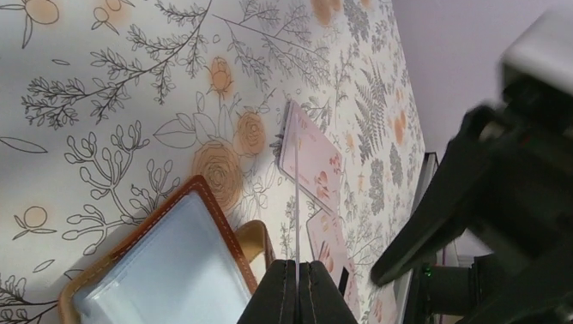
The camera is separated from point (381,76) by 48 centimeters.
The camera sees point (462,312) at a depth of 46 centimeters.
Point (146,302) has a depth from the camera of 15 centimeters.
